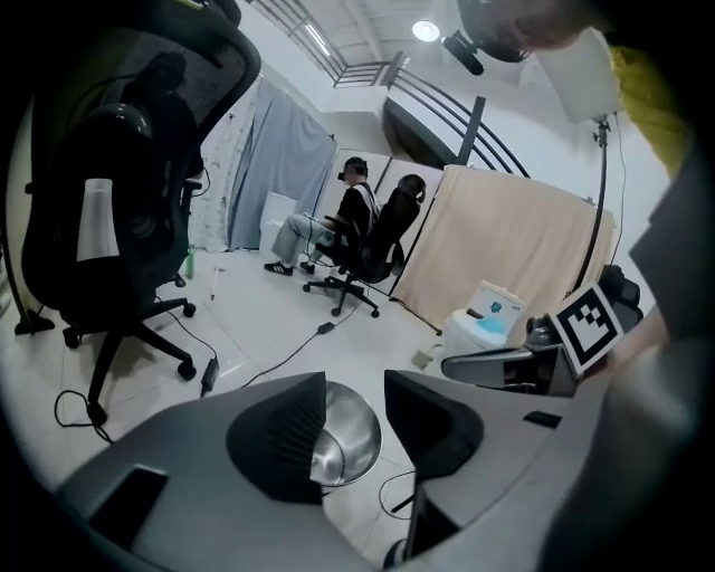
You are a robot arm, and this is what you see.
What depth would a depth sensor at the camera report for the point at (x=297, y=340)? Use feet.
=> 2.8
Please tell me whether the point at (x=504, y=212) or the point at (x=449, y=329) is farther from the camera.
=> point at (x=504, y=212)
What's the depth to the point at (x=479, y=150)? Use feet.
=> 5.1
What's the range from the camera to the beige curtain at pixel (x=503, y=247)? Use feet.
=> 4.1
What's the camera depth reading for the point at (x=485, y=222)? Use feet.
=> 4.4
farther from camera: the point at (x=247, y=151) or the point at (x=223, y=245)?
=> point at (x=223, y=245)
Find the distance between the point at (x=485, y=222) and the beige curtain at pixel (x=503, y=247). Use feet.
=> 1.0
